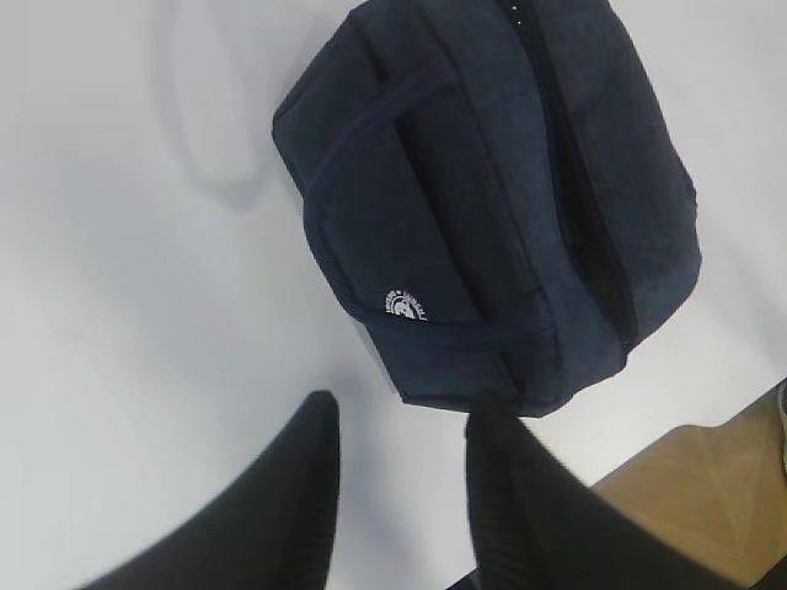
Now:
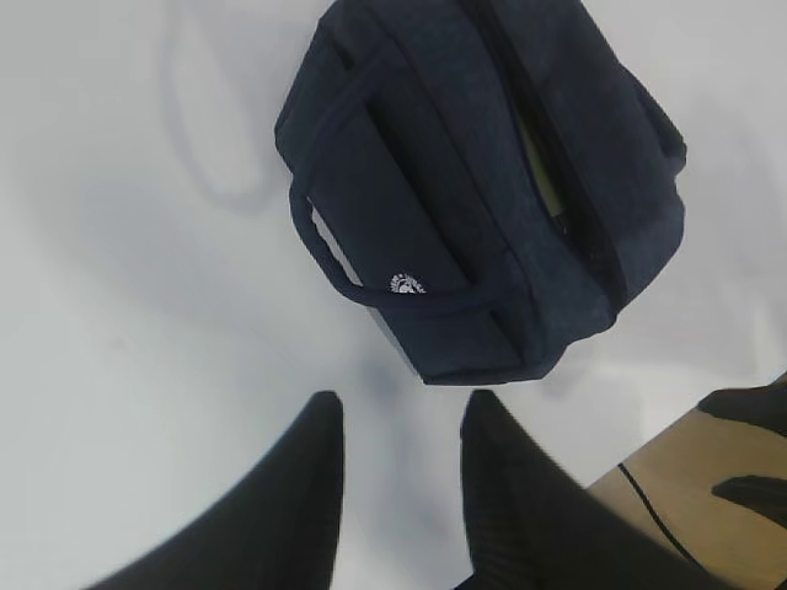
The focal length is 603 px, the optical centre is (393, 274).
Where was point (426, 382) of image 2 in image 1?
[404, 401]
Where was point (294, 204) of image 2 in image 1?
[308, 212]
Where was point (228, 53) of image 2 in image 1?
[229, 27]
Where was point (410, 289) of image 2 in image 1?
[407, 308]
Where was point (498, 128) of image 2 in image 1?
[538, 159]
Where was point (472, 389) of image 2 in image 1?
[448, 409]
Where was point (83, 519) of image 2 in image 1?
[22, 527]
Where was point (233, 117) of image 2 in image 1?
[228, 97]
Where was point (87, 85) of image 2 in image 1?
[68, 41]
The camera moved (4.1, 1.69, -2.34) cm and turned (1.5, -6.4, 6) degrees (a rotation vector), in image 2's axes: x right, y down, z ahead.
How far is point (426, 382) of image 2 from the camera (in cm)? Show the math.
In image 1: (404, 401)
Lens distortion: small
Without the rotation = (404, 401) rotated by (-1.5, 6.4, -6) degrees = (486, 413)
Parallax in x = 486 − 426 = 60 px
Pixels from centre = 486 − 393 = 93 px
Depth = (focal length × move right − pixels from centre × move ahead) ÷ parallax = (603 × 4.1 − 93 × (-2.34)) ÷ 60 = (2472.3 − (-217.62)) ÷ 60 = 2689.92 ÷ 60 = 44.8 cm
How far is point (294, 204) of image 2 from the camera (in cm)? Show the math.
In image 1: (308, 212)
Lens distortion: small
Without the rotation = (308, 212) rotated by (-1.5, 6.4, -6) degrees = (371, 234)
Parallax in x = 371 − 294 = 77 px
Pixels from centre = 371 − 393 = -22 px
Depth = (focal length × move right − pixels from centre × move ahead) ÷ parallax = (603 × 4.1 − (-22) × (-2.34)) ÷ 77 = (2472.3 − 51.48) ÷ 77 = 2420.82 ÷ 77 = 31.4 cm
